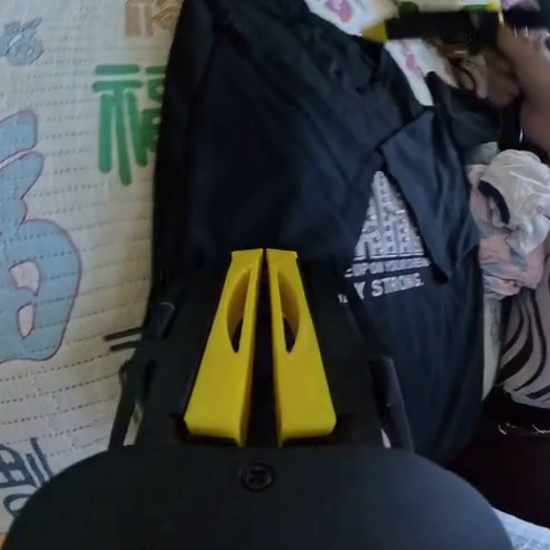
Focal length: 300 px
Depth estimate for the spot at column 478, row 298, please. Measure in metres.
0.495 metres
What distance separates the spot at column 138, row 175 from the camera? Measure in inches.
8.3 inches
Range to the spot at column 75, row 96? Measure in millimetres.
182 millimetres
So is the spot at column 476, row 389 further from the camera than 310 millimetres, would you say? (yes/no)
yes
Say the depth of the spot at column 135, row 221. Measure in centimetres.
20.9 centimetres
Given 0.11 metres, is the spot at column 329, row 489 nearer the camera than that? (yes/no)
yes
